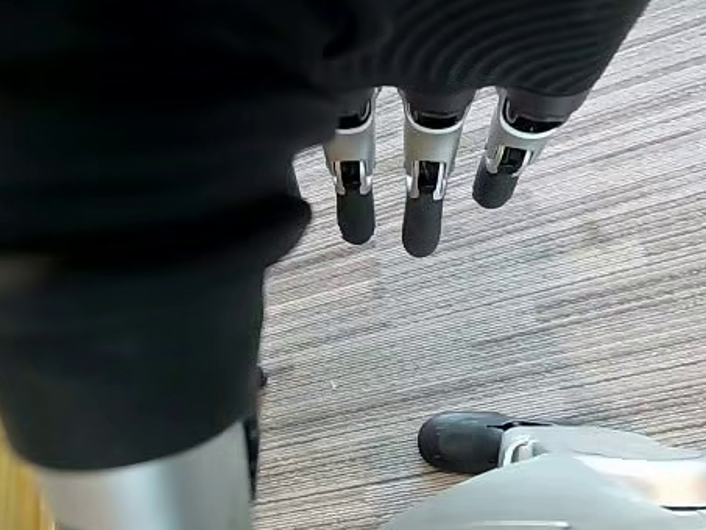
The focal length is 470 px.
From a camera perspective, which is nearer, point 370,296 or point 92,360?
point 92,360

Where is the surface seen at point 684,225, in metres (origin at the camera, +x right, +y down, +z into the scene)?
(0.358, -0.043, 0.484)

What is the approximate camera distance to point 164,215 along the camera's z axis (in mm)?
48

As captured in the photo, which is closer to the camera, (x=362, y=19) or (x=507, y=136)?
(x=362, y=19)

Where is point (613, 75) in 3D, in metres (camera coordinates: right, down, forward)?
(0.318, -0.233, 0.550)

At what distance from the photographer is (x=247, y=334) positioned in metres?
0.06

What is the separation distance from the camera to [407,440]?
0.53 meters

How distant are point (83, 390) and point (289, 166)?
33 millimetres

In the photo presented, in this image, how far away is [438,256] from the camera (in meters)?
0.57

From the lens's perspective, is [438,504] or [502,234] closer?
[438,504]

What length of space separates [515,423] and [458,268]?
18.2cm

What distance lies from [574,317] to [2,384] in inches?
20.94

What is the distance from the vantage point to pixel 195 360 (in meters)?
0.06

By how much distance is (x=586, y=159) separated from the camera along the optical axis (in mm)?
537

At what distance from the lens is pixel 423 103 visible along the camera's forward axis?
113 mm

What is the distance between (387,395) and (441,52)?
52.0 cm

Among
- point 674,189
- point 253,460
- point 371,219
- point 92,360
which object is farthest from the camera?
point 674,189

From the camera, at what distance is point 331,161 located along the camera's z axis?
139mm

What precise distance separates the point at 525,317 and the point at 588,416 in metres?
0.12

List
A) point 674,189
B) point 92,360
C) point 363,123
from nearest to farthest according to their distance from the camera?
point 92,360, point 363,123, point 674,189

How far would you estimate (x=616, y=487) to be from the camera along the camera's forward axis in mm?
215

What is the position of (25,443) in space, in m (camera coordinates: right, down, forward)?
(-0.035, 0.019, 0.052)
